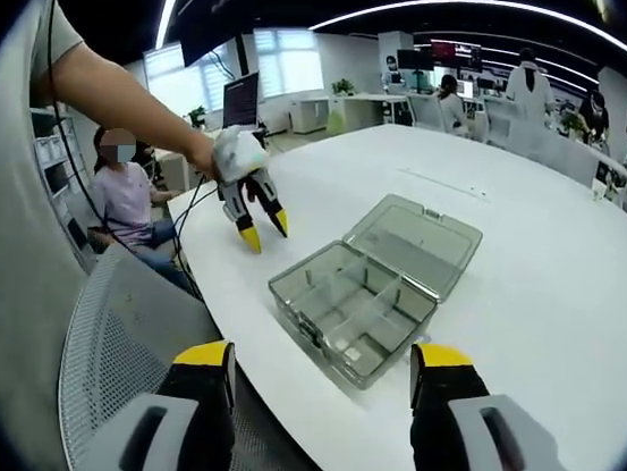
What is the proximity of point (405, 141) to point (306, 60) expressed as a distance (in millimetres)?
4513

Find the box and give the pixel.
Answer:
(352,309)

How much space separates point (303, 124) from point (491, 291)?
4.638 m

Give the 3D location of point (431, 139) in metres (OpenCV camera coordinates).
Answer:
(0.537, -0.443, 0.936)

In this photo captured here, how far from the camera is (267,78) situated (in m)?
3.802

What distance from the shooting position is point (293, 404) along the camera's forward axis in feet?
0.644

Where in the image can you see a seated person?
[126,195]

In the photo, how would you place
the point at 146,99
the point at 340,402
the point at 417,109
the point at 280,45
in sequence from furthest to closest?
the point at 280,45 → the point at 417,109 → the point at 146,99 → the point at 340,402

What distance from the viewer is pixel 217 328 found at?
29.9cm

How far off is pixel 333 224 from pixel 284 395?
0.315m

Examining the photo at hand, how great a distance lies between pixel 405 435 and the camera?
5.93 inches

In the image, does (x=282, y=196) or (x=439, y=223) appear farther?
(x=282, y=196)

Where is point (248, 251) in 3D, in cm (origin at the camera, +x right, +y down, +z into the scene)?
(-11.5, 2.8, 41.6)

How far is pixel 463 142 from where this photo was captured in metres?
0.887

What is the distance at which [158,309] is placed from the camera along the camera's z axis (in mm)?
228

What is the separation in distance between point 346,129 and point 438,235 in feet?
12.608

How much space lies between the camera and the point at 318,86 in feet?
14.503

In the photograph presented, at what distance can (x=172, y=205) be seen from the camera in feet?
2.166

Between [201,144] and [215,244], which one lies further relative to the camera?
[215,244]
